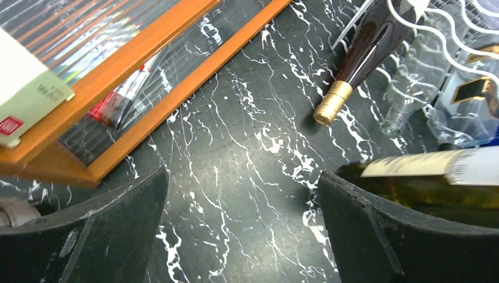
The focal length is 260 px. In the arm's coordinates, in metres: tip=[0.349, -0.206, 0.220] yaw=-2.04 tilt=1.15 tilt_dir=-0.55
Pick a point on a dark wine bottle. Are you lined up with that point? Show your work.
Dark wine bottle: at (382, 33)
Where the gripper would land if it went straight down: (214, 195)
Error right in the image ≈ 0.235 m
Error up in the image ≈ 0.233 m
Image right, in the arm's axes = (cos(yaw), sin(yaw)) = (cos(-2.04), sin(-2.04)) = (-0.452, -0.892)
Image up, in the arm's axes = (-sin(yaw), cos(yaw)) = (0.892, -0.452)
Move = error right × image right + error up × image up = 0.235 × (-0.452, -0.892) + 0.233 × (0.892, -0.452) = (0.102, -0.315) m
New position = tip + move = (0.349, -0.206) + (0.102, -0.315) = (0.451, -0.521) m
Length of the move = √(0.102² + (-0.315)²) = 0.331 m
Lined up (within 0.02 m)? 0.331 ≥ 0.02, so no
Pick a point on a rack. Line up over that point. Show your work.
Rack: at (72, 172)
Where the gripper would land if it went straight down: (214, 195)
Error right in the image ≈ -0.147 m
Error up in the image ≈ 0.016 m
Image right, in the arm's axes = (cos(yaw), sin(yaw)) = (cos(-2.04), sin(-2.04)) = (-0.452, -0.892)
Image up, in the arm's axes = (-sin(yaw), cos(yaw)) = (0.892, -0.452)
Move = error right × image right + error up × image up = -0.147 × (-0.452, -0.892) + 0.016 × (0.892, -0.452) = (0.081, 0.124) m
New position = tip + move = (0.349, -0.206) + (0.081, 0.124) = (0.430, -0.082) m
Length of the move = √(0.081² + 0.124²) = 0.148 m
Lined up to begin with (within 0.02 m)? 0.148 ≥ 0.02, so no
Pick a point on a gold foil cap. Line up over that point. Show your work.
Gold foil cap: at (340, 91)
Where the gripper would land if it went straight down: (214, 195)
Error right in the image ≈ 0.167 m
Error up in the image ≈ 0.142 m
Image right, in the arm's axes = (cos(yaw), sin(yaw)) = (cos(-2.04), sin(-2.04)) = (-0.452, -0.892)
Image up, in the arm's axes = (-sin(yaw), cos(yaw)) = (0.892, -0.452)
Move = error right × image right + error up × image up = 0.167 × (-0.452, -0.892) + 0.142 × (0.892, -0.452) = (0.051, -0.213) m
New position = tip + move = (0.349, -0.206) + (0.051, -0.213) = (0.400, -0.419) m
Length of the move = √(0.051² + (-0.213)²) = 0.219 m
Lined up to begin with (within 0.02 m)? 0.219 ≥ 0.02, so no
